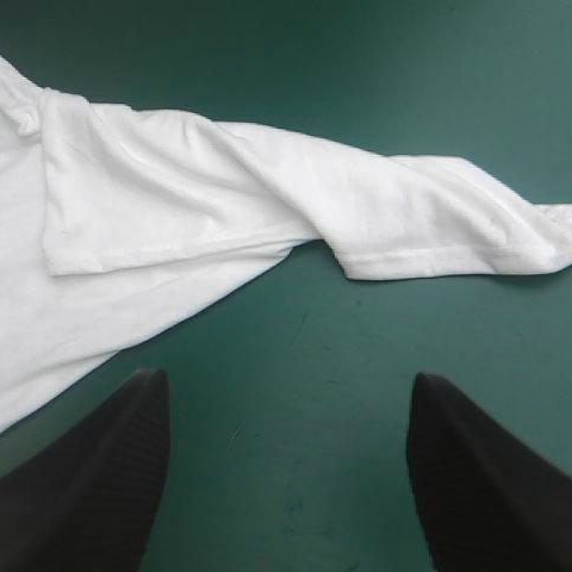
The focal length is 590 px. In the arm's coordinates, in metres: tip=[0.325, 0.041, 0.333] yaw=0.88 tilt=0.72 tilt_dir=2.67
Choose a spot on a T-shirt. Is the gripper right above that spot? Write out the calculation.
T-shirt: pixel (178, 197)
Where the gripper would land: (360, 449)
Gap right in the image ≈ -0.123 m
Gap up in the image ≈ 0.171 m
Image right, in the arm's axes = (cos(yaw), sin(yaw)) = (cos(0.88), sin(0.88)) = (0.637, 0.771)
Image up, in the arm's axes = (-sin(yaw), cos(yaw)) = (-0.771, 0.637)
Move = gap right · image right + gap up · image up = -0.123 · (0.637, 0.771) + 0.171 · (-0.771, 0.637) = (-0.210, 0.014) m
Target = tip + move = (0.325, 0.041) + (-0.210, 0.014) = (0.115, 0.055) m
Distance to move = √((-0.210)² + 0.014²) = 0.210 m
Lined up (within 0.02 m)? 0.210 ≥ 0.02, so no
